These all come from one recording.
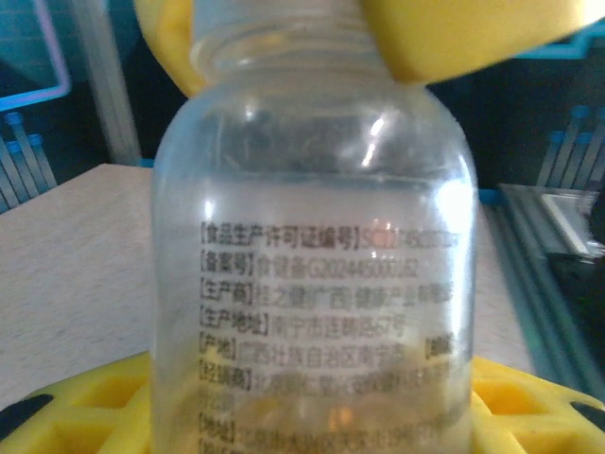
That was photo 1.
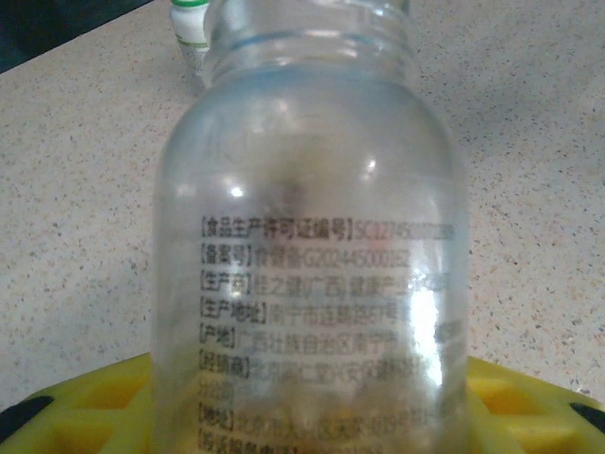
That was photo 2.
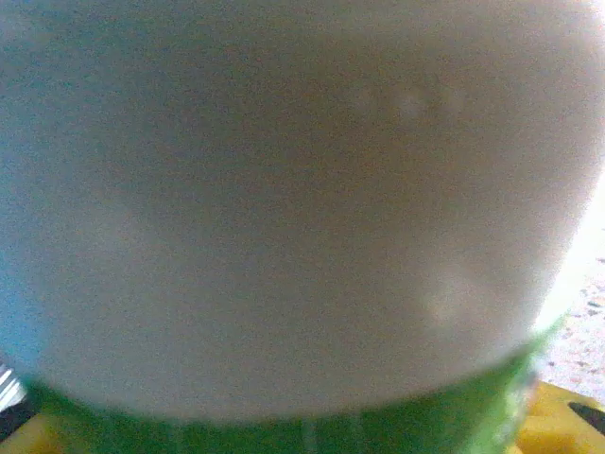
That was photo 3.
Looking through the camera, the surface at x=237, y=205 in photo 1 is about 5 cm away.
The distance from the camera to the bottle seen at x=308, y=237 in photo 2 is 5 cm.
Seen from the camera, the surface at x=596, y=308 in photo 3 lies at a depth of 10 cm.
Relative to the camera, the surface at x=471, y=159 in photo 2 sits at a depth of 28 cm.
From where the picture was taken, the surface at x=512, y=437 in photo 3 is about 6 cm away.
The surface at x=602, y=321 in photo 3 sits 10 cm from the camera.
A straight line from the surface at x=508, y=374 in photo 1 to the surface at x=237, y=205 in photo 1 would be 6 cm long.
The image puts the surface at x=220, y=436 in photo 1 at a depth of 5 cm.
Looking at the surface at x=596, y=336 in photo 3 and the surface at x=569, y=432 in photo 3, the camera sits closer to the surface at x=569, y=432 in photo 3.
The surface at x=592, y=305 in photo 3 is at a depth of 10 cm.
